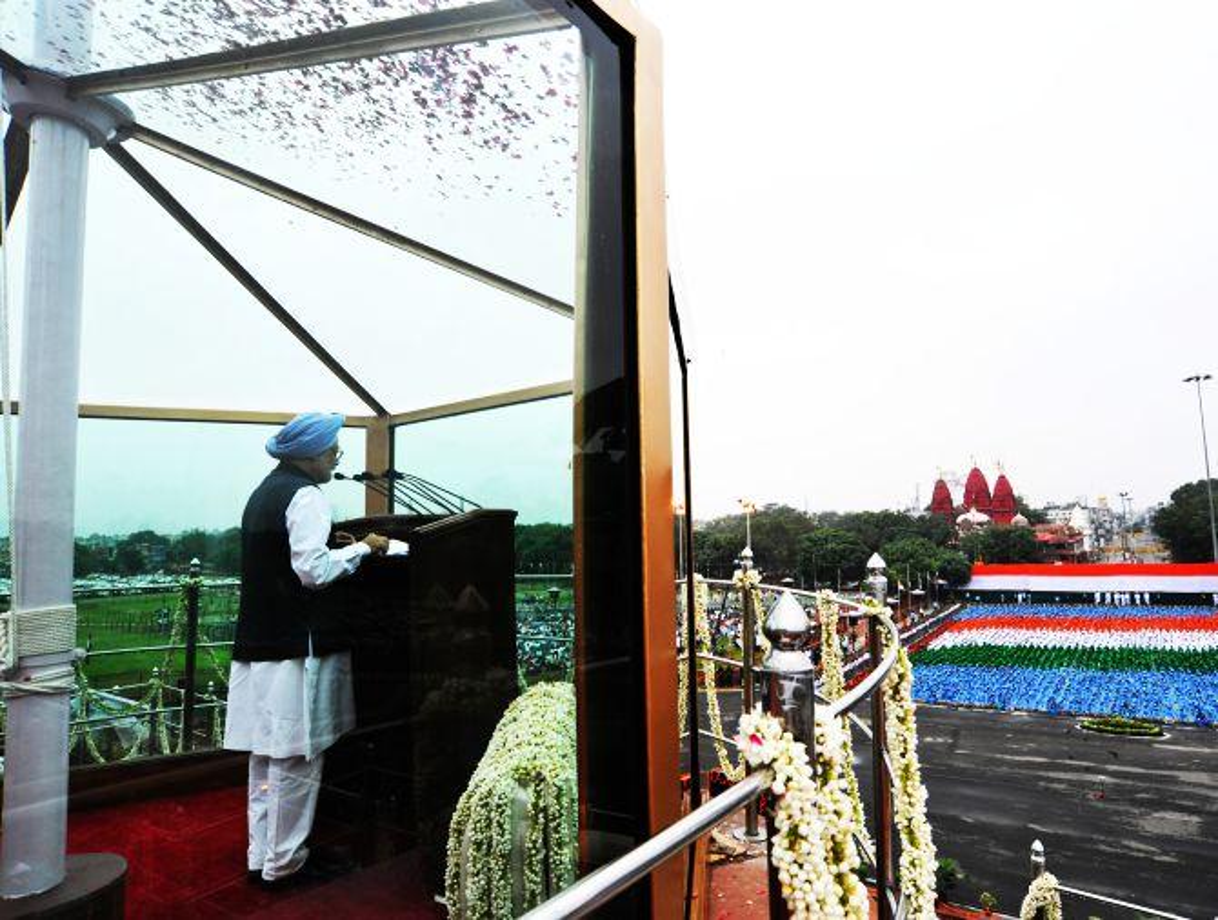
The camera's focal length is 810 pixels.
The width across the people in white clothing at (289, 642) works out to 1.4 feet.
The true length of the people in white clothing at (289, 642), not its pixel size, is 5.7 feet.
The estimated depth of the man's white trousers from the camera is 10.0 feet.
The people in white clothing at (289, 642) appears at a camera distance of 10.0 feet.
